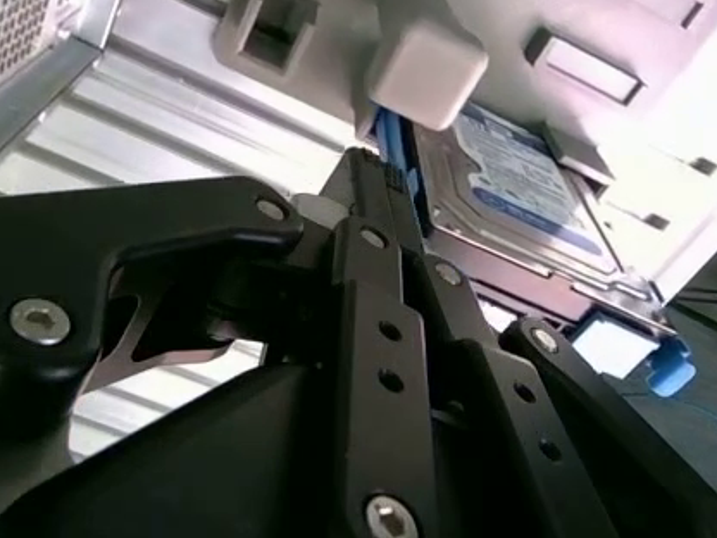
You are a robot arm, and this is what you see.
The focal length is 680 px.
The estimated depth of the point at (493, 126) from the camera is 33.0 centimeters.
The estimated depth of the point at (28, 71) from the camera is 27.2 centimeters.
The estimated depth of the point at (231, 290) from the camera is 10.9 centimeters.
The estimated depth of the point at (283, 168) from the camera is 37.9 centimeters.
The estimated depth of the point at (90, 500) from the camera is 6.1 centimeters.
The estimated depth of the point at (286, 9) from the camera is 30.7 centimeters.
